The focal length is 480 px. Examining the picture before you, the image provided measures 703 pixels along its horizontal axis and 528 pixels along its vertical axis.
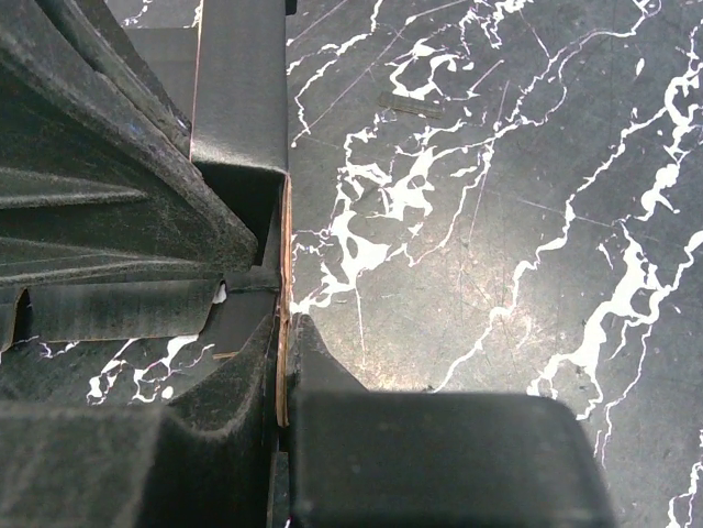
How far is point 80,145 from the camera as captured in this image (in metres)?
0.093

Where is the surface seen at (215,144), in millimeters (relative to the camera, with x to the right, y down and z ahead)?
(-33, -29, 113)

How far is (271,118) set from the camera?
12.1cm

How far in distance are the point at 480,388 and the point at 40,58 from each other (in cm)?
17.5

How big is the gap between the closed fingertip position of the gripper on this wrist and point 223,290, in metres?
0.056

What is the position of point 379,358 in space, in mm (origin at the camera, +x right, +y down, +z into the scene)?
(11, 37, 191)

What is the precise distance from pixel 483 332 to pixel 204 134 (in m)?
0.137

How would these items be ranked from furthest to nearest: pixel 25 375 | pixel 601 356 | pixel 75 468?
pixel 601 356
pixel 25 375
pixel 75 468

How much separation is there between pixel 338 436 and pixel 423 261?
0.170 metres

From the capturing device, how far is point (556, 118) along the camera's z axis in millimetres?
235

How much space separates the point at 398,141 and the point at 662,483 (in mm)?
172

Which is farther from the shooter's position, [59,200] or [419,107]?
[419,107]

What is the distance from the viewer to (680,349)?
203mm

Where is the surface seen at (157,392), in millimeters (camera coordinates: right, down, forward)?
(-75, 50, 178)

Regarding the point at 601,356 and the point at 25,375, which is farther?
the point at 601,356

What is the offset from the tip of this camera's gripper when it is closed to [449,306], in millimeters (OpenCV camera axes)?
(61, -2, 52)

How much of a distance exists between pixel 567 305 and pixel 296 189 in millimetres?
125

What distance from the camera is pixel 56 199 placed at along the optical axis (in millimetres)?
96

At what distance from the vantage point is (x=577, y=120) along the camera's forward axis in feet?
0.771

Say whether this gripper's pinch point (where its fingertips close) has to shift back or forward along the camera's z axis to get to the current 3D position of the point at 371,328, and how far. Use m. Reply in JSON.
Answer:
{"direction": "forward", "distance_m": 0.047}

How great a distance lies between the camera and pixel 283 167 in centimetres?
11.7

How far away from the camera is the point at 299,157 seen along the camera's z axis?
216mm

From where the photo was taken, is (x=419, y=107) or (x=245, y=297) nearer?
(x=245, y=297)

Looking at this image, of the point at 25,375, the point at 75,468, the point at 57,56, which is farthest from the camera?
the point at 25,375

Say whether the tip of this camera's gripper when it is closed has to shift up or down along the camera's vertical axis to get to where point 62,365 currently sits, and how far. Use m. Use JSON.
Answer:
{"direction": "down", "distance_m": 0.021}

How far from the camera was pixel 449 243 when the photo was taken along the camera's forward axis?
0.209 meters

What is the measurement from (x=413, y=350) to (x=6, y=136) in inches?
5.99
